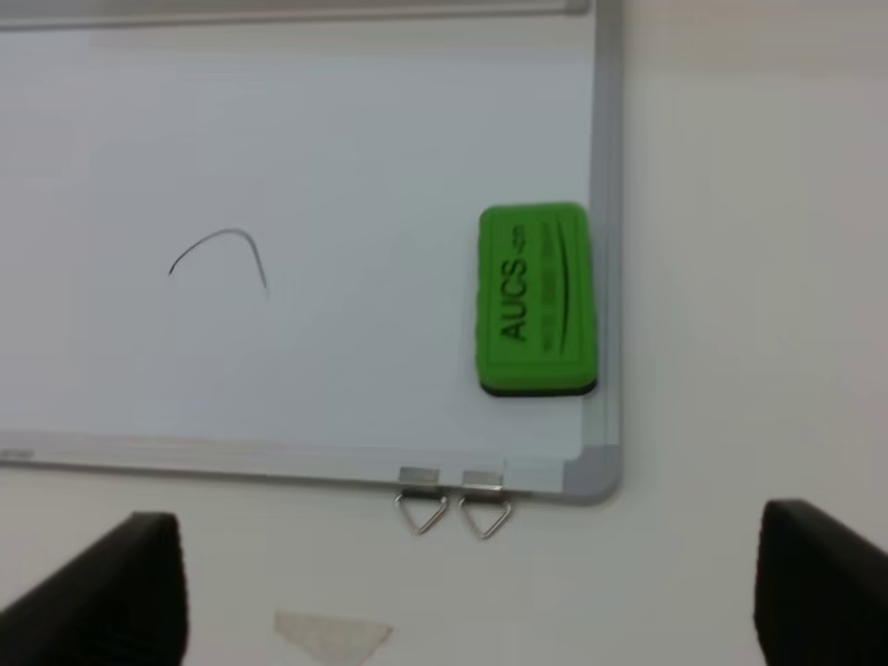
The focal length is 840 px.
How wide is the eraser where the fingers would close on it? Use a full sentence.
The physical width of the eraser comes out to 5.9 centimetres.

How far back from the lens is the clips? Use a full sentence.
The distance between the camera and the clips comes out to 39.8 centimetres.

